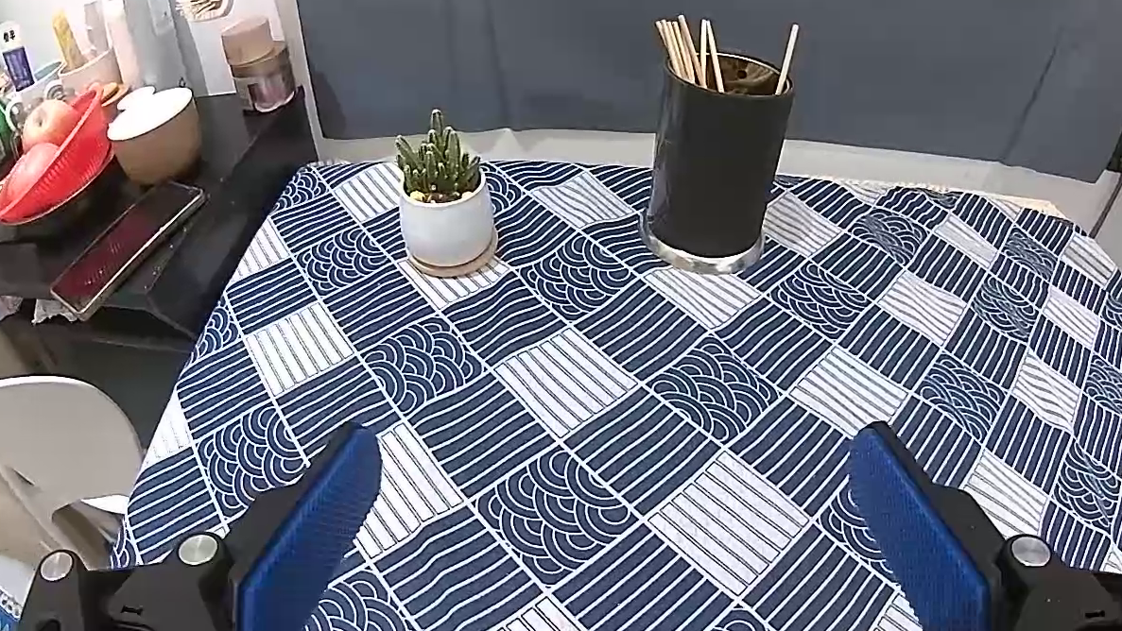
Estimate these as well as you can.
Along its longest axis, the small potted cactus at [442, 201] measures 131 millimetres.
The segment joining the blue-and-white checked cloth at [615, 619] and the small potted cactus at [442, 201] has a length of 325 millimetres.
